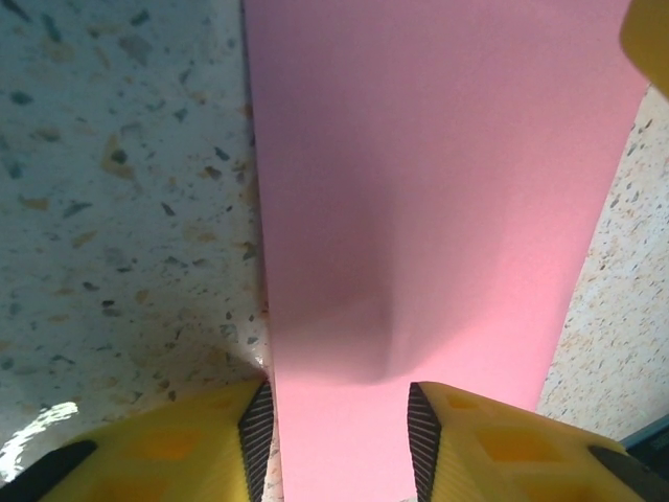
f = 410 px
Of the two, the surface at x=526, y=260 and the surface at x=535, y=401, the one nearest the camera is the surface at x=526, y=260.
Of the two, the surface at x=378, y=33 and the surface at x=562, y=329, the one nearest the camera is the surface at x=378, y=33.
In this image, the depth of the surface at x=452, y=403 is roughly 76 millimetres.
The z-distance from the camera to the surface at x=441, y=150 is 80 millimetres.
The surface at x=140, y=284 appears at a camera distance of 66 millimetres.
